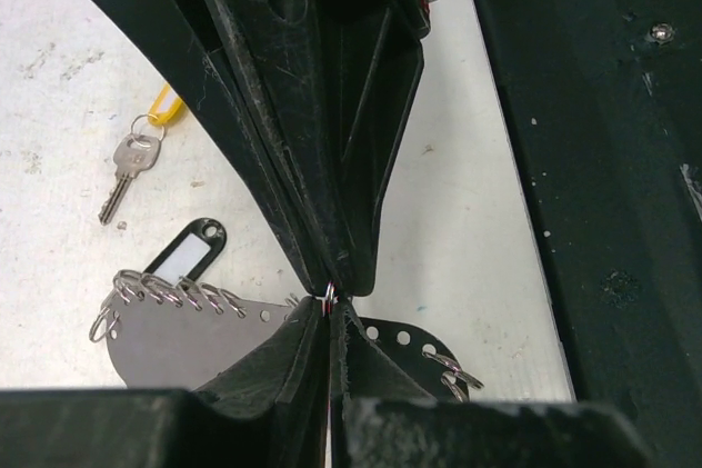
The distance from the camera to the silver key @ (140, 147) is 25.7 centimetres.
Along the tool axis, the yellow tag @ (162, 112) sits beyond the tool tip by 14.1 centimetres.
Compared with the fingertips, the silver key @ (140, 147) sits off to the side by 10.6 centimetres left.
Horizontally, the yellow tag @ (162, 112) is offset from the gripper to the left.
